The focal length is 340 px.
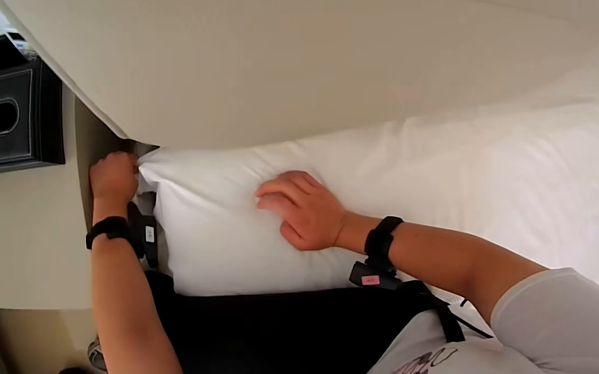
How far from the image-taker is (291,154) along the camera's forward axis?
486 mm

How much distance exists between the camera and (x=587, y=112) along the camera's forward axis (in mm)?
680

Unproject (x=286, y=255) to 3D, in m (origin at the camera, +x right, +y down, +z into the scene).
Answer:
(-0.020, 0.096, 0.473)

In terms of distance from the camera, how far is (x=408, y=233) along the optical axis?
1.366 ft

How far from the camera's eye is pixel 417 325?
1.318 feet

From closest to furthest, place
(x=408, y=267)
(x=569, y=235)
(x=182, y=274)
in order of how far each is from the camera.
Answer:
(x=408, y=267) → (x=182, y=274) → (x=569, y=235)

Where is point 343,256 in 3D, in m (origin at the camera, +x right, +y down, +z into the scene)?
(0.065, 0.108, 0.516)

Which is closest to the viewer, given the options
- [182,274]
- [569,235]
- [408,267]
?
[408,267]

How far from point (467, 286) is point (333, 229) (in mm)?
201

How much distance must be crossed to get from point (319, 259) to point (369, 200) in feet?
0.385

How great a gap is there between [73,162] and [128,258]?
172mm

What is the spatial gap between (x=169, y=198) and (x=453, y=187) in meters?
0.446

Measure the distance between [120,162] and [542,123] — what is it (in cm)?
83.8

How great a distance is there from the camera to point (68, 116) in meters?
0.411

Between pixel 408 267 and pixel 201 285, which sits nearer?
pixel 408 267

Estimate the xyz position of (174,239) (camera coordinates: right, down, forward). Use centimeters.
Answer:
(-16.9, 7.5, 43.9)

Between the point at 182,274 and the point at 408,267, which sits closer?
the point at 408,267

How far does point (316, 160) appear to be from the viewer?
0.492m

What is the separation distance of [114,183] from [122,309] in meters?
0.202

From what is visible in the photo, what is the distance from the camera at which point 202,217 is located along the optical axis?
429 millimetres

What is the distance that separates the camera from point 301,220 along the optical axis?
1.477 feet

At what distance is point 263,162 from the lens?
0.469 m
